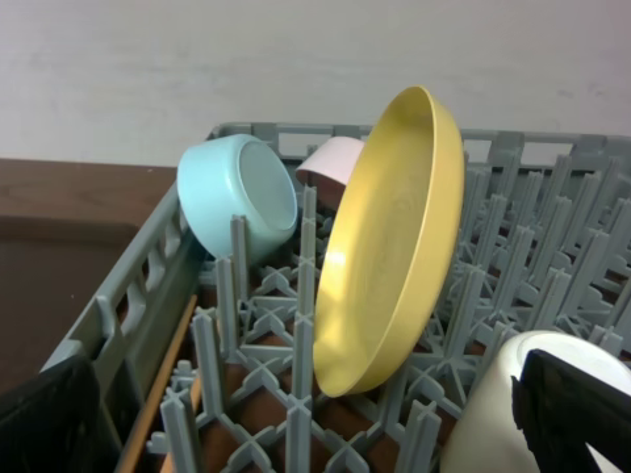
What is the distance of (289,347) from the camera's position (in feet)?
1.050

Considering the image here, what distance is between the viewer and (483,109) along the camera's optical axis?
1.835 ft

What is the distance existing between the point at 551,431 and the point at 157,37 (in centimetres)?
58.5

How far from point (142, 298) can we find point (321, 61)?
393 mm

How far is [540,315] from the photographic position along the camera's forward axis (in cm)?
28.5

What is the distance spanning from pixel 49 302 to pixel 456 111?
1.676 feet

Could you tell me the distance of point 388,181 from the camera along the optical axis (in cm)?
30.7

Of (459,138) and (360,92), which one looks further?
(360,92)

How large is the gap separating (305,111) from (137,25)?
236 millimetres

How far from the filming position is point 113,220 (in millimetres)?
479

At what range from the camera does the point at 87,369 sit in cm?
9.2

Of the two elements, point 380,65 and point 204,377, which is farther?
point 380,65

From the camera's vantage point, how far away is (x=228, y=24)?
518 mm

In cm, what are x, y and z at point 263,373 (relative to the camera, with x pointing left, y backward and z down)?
(3.4, -28.1, 9.1)

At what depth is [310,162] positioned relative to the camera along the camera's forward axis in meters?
0.379

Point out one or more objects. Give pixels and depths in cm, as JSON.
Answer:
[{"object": "white bowl", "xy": [490, 418], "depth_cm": 18.9}]

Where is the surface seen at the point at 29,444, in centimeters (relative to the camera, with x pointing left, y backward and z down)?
(5.1, -7.4, 3.7)

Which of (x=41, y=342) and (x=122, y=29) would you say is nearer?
(x=41, y=342)
